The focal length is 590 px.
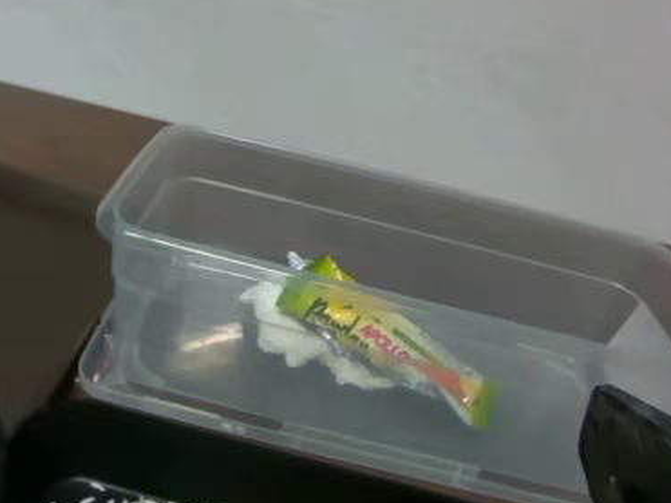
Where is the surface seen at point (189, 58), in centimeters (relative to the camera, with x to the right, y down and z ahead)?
(-14.7, -19.2, 56.7)

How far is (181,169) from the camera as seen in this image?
1.128ft

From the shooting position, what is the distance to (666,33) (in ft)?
1.780

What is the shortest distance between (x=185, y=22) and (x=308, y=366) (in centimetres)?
38.5

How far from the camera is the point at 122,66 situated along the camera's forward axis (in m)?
0.573

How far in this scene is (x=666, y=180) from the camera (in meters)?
0.616

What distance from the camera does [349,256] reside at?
0.389m

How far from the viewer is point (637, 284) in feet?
1.260

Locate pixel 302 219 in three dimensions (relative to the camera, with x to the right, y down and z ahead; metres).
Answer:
(-0.022, -0.020, 0.375)

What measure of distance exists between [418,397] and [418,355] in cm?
2.3

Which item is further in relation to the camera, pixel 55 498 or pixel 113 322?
pixel 113 322

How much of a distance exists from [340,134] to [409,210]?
254mm

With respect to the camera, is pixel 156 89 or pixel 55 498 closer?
pixel 55 498

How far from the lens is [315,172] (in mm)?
360

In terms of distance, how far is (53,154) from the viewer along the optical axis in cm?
48.4

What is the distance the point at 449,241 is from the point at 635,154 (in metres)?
0.328

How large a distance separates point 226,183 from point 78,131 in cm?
25.6

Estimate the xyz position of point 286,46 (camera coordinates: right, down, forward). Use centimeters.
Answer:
(-4.8, -19.9, 55.8)

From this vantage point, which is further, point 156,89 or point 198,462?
point 156,89

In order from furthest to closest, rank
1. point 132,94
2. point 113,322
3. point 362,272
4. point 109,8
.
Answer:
1. point 132,94
2. point 109,8
3. point 362,272
4. point 113,322

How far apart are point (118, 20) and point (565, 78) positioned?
0.433 meters

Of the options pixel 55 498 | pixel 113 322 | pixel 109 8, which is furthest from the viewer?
pixel 109 8

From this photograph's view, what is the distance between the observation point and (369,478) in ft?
0.829
